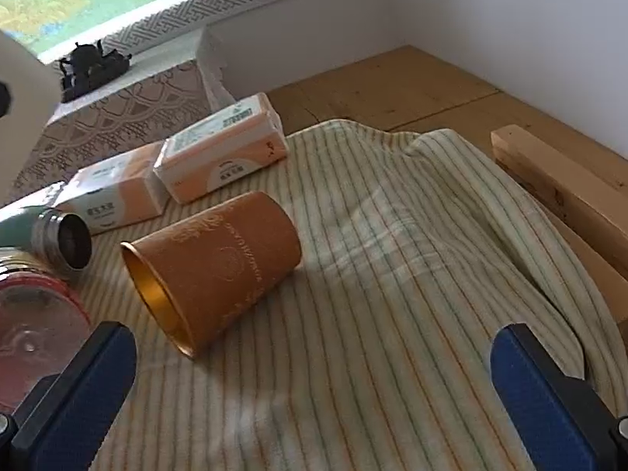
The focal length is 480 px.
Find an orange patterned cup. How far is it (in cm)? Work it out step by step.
Position in the image: (216, 269)
Edge pixels: (197, 214), (239, 317)
Span in pixels = √((239 - 197)² + (317 - 214)²) = 111 px
Real span ≈ 6.0 cm
Depth = focal length × real span / span in pixels = 480 × 6.0 / 111 = 25.9 cm
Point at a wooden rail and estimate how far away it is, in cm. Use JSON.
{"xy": [597, 199], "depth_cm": 29.1}
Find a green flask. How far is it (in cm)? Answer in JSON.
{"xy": [36, 233], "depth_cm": 32.2}
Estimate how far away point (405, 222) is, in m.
0.292
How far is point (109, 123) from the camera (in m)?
1.041
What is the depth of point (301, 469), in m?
0.173
